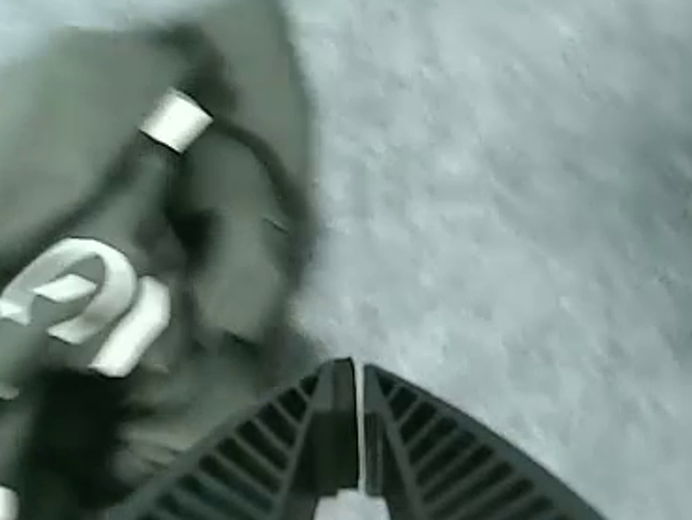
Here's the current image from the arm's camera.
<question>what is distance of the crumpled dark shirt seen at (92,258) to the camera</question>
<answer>Approximately 209 mm.</answer>
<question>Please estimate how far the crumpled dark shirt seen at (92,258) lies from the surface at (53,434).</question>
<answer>Approximately 53 mm.</answer>
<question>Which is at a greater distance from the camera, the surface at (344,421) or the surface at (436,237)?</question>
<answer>The surface at (436,237).</answer>
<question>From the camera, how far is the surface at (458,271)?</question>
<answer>Approximately 236 mm.</answer>
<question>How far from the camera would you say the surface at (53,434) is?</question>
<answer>Approximately 229 mm.</answer>
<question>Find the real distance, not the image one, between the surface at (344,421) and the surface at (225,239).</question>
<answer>Approximately 120 mm.</answer>
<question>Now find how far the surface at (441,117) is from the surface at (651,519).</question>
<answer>Approximately 122 mm.</answer>
